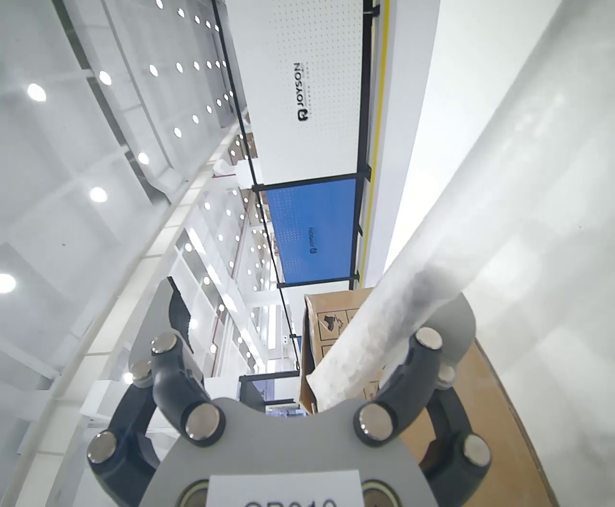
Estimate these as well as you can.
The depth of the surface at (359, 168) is 1.95 metres.
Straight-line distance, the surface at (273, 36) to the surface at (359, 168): 1.10 metres.
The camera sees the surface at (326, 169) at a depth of 1.95 metres.
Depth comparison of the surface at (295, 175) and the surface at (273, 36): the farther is the surface at (295, 175).
